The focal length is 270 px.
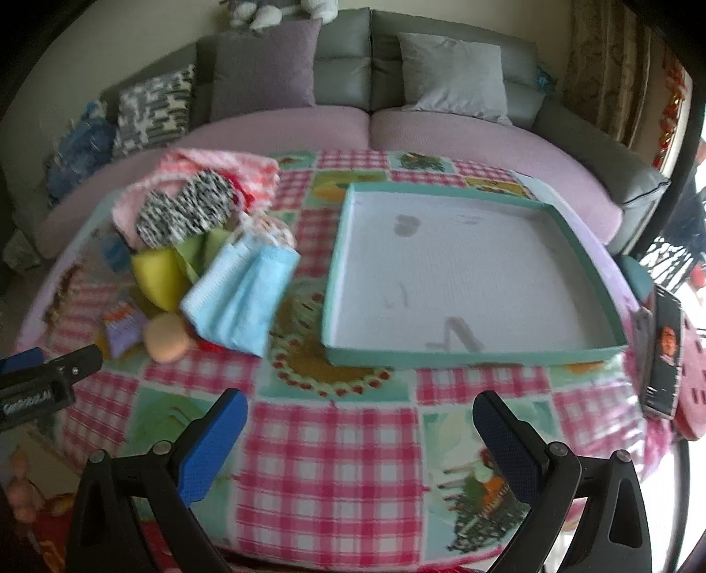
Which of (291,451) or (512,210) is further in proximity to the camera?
(512,210)

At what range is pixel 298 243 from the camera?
0.955 feet

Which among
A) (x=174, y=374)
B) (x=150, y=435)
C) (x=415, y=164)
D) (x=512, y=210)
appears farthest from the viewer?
(x=415, y=164)

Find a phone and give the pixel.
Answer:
(664, 353)

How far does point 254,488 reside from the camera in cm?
14.5

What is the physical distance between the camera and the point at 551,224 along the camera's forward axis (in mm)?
295

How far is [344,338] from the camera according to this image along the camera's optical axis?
0.218 meters

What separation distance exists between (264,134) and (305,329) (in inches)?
23.79

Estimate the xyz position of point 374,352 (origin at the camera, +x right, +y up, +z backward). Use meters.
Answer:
(0.011, -0.028, -0.183)

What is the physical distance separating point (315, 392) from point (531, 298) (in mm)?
224

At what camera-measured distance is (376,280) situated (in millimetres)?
253

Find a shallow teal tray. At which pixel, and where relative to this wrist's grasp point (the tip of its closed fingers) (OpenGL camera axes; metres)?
(468, 357), offset (0.078, 0.003, -0.052)

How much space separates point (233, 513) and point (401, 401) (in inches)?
5.80

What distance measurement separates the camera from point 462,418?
0.176m

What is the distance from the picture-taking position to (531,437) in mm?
68

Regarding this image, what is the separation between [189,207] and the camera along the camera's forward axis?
0.620 feet

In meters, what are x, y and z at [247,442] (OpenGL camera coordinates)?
(-0.078, -0.093, -0.165)

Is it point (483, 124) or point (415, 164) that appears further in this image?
point (483, 124)

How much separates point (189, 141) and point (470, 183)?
0.834 meters
